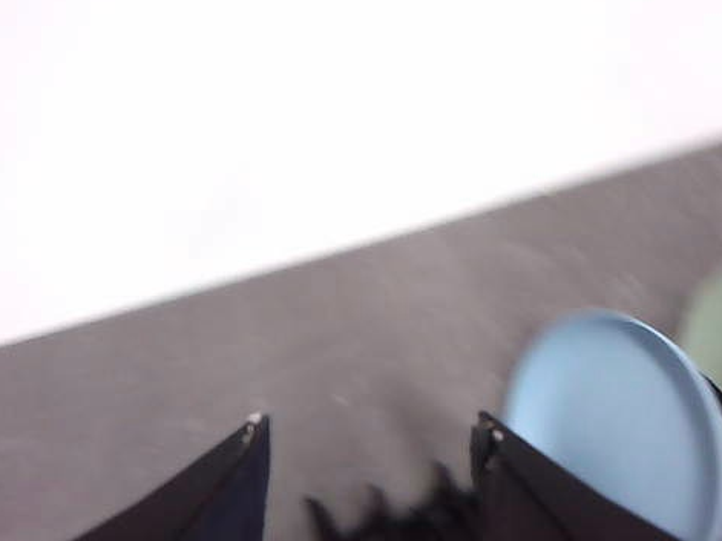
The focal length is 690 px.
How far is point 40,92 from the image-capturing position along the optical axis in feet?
2.19

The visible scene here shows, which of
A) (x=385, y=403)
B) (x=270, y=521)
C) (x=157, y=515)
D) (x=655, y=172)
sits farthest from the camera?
(x=655, y=172)

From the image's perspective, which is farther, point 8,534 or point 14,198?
point 14,198

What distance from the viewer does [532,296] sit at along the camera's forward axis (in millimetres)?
776

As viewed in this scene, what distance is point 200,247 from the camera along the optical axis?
0.82 metres

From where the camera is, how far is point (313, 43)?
720 mm

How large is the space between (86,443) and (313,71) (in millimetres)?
441

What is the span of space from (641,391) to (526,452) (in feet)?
1.41

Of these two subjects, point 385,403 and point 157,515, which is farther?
point 385,403

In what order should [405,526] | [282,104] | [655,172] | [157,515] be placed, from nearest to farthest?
[157,515] < [405,526] < [282,104] < [655,172]

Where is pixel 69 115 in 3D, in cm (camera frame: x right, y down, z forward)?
(-28.1, -14.9, 68.7)

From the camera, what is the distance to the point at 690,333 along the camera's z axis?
0.59m

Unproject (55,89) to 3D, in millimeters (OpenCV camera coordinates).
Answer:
(-287, -170, 670)

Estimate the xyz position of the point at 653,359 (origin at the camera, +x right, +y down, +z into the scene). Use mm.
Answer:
(205, 63, 485)

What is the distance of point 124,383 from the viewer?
0.74 metres

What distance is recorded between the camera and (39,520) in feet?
2.05

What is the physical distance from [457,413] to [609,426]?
0.579 feet

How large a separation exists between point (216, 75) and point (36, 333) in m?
0.38

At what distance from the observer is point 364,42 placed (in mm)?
734

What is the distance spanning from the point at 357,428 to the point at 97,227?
0.36 metres

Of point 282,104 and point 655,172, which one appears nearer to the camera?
point 282,104

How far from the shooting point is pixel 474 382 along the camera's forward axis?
693 millimetres

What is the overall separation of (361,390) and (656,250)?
0.39 meters
